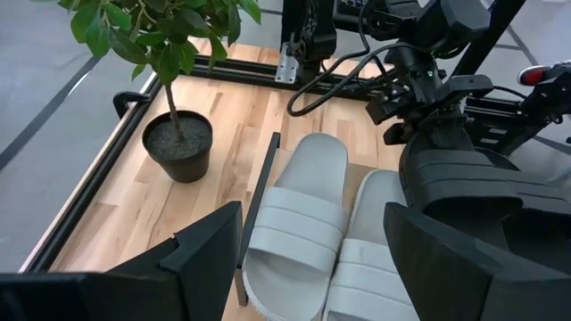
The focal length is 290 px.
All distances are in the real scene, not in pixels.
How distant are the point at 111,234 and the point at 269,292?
341 mm

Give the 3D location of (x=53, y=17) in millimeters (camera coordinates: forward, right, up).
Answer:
(2420, -1980, 1236)

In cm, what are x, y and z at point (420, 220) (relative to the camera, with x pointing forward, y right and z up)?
(8.7, 4.0, -1.7)

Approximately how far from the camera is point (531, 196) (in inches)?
14.14

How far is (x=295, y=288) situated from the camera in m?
0.31

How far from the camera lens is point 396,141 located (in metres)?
0.48

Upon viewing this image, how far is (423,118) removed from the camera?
0.41 m

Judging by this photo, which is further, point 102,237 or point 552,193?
point 102,237

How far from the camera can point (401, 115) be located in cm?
42.1

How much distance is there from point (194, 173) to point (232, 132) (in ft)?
0.50

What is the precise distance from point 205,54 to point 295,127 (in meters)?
0.35

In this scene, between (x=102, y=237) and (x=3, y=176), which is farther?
(x=3, y=176)

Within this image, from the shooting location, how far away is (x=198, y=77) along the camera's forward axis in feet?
2.52

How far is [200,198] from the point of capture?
1.813 feet

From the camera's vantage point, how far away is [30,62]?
2051 millimetres

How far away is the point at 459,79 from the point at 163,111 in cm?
59.9

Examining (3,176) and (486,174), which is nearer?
(486,174)
